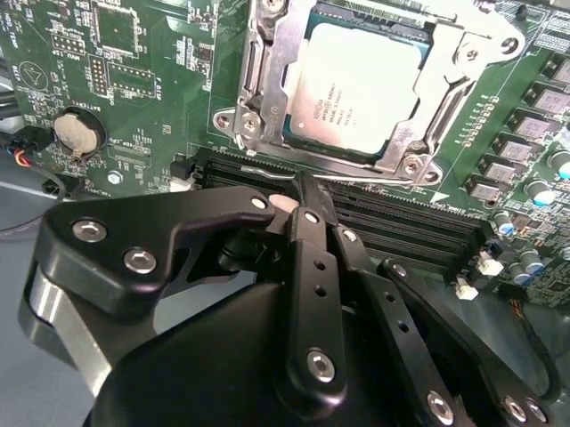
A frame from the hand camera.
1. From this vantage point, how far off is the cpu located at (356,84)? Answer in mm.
129
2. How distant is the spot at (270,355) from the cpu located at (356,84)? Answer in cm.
10.0
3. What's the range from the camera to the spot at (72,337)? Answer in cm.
6.6
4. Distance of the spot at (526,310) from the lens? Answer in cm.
19.7
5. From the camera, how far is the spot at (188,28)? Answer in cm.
13.2
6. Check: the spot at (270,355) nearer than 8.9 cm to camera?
Yes
